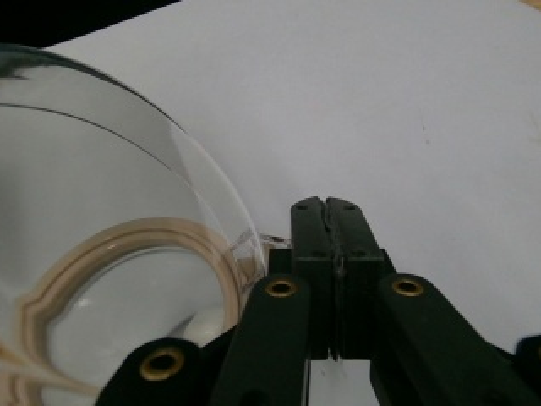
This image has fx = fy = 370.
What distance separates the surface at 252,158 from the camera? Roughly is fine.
27 centimetres.
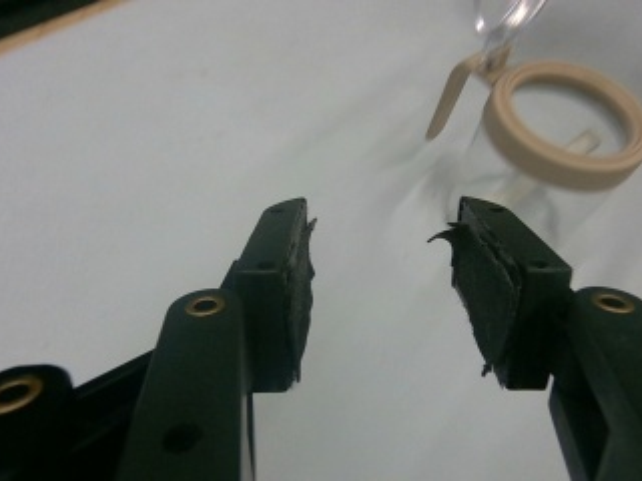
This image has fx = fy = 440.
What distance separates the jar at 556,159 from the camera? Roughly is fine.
19 centimetres.
